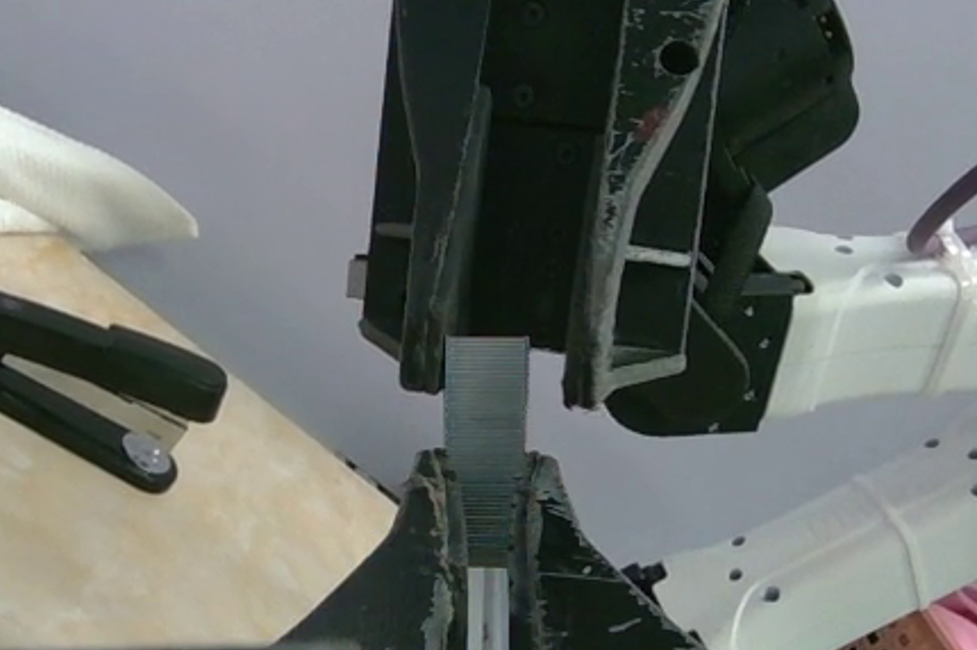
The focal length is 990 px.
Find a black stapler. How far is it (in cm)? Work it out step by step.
Pixel: (92, 382)
Endpoints: (23, 422), (79, 321)
Size in the image = √((79 - 23)² + (422 - 321)²) = 115 px
True size ≈ 5.7 cm
Depth = focal length × true size / size in the image = 990 × 5.7 / 115 = 49.1 cm
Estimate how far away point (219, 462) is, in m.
0.58
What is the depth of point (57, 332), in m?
0.47
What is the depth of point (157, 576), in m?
0.47
